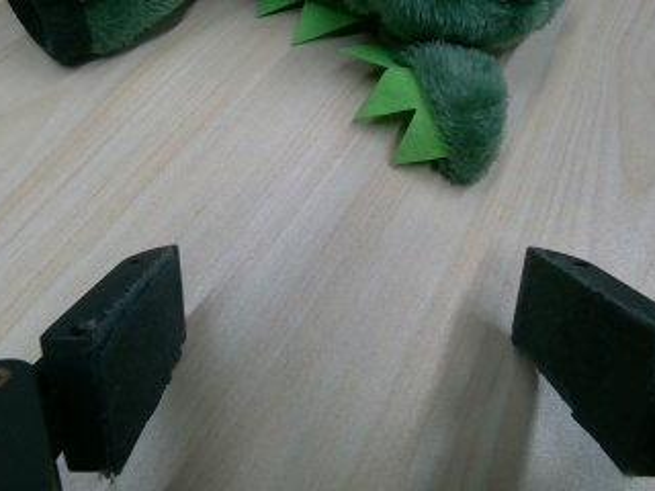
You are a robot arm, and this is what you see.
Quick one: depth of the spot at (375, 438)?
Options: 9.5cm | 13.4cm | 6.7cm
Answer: 9.5cm
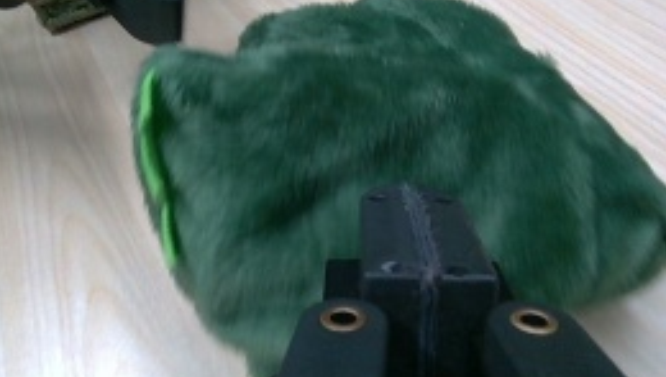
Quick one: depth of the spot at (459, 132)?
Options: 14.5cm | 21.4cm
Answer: 14.5cm
